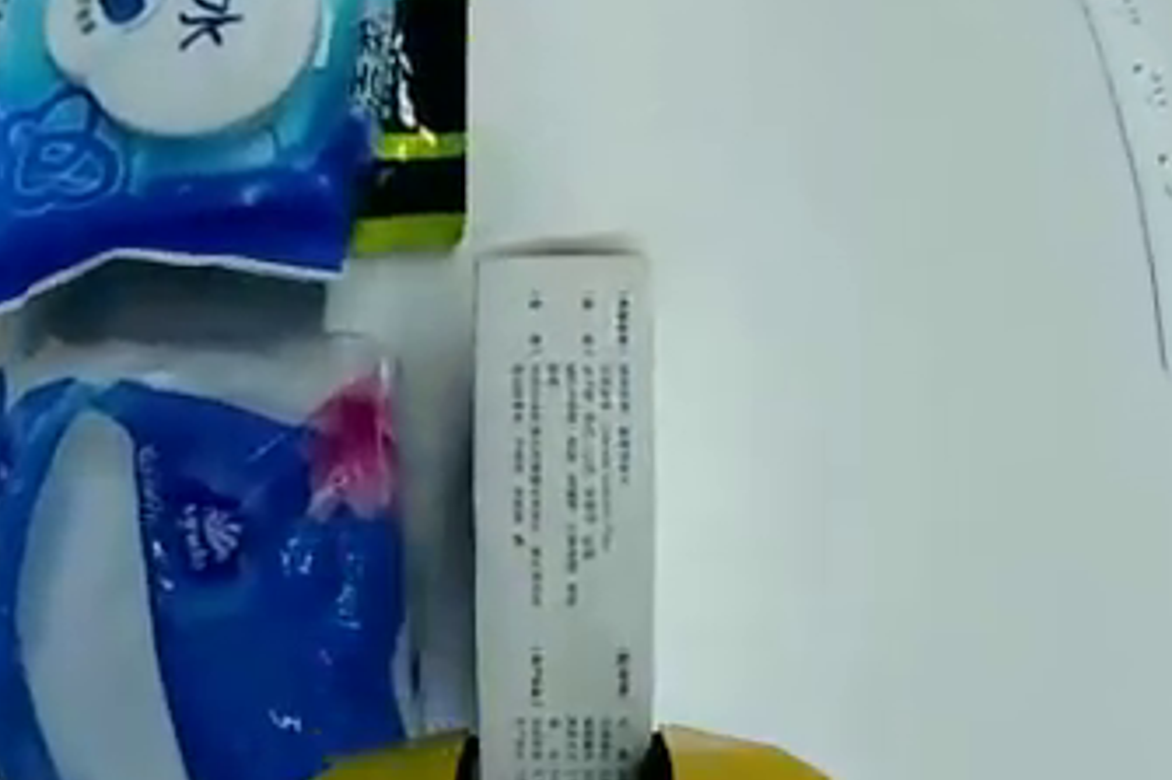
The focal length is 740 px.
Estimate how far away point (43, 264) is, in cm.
12.4
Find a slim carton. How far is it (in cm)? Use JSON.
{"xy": [565, 582], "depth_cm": 10.9}
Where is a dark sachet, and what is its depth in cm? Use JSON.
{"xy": [421, 61], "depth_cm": 17.2}
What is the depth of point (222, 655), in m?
0.108
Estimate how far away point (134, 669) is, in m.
0.104
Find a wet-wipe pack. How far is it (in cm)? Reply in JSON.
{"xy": [183, 8], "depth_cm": 13.1}
